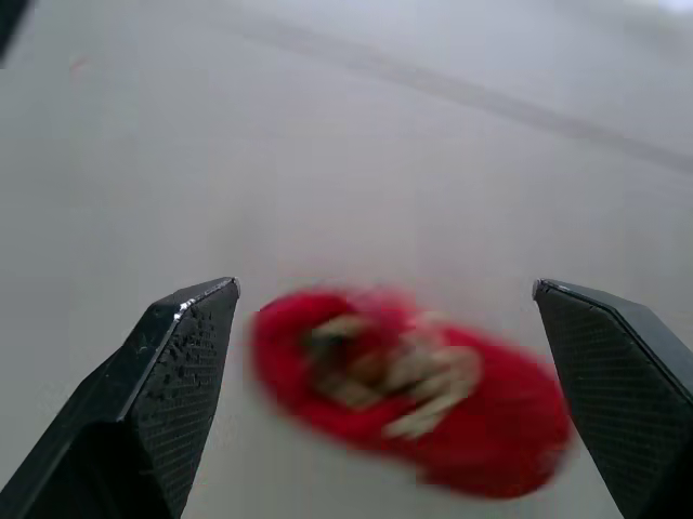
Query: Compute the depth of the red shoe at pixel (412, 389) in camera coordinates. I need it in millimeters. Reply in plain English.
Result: It's about 164mm away.
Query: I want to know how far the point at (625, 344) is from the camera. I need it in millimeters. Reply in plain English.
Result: It's roughly 68mm from the lens.
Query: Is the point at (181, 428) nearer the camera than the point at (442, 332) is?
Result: yes
